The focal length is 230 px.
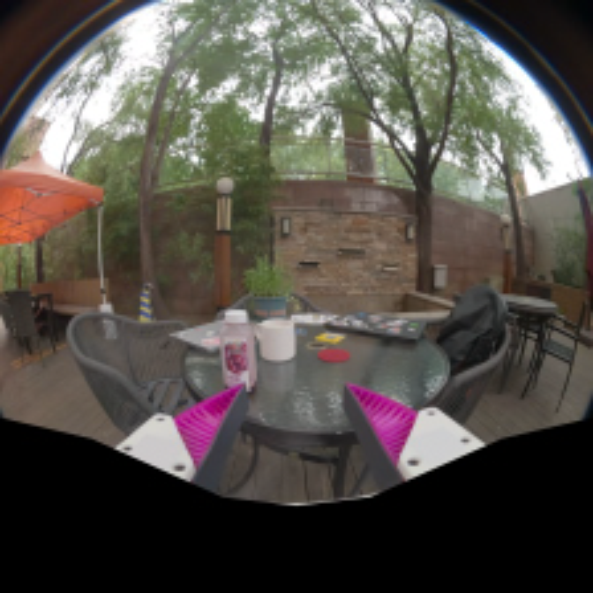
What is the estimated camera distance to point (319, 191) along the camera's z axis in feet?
11.55

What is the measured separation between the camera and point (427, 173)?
11.027 ft

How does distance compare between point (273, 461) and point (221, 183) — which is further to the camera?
point (221, 183)

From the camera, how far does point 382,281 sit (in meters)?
3.89

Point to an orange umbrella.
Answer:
(38, 199)

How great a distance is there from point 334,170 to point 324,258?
1.53 m

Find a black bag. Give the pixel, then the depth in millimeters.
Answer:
[477,326], 678 millimeters

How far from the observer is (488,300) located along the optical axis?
0.68m

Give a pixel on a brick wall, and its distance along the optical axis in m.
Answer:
[345,244], 3.715 m

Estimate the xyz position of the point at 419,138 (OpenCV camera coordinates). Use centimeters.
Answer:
(229.4, -294.7, 312.0)

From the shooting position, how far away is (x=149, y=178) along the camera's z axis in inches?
106.13

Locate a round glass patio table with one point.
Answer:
(313, 382)

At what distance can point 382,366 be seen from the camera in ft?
1.78

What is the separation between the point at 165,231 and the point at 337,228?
9.126 ft

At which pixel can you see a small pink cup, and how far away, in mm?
(334, 356), 617 mm

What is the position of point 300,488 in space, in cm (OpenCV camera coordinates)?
(1.5, 118.1, 103.1)

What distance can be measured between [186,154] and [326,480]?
434.4 centimetres

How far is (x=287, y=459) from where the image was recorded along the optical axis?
1.29 m

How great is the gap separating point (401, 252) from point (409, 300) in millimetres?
879

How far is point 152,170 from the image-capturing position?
9.058ft

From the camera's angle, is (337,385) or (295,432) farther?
(337,385)

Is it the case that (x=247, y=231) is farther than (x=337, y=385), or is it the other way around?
(x=247, y=231)
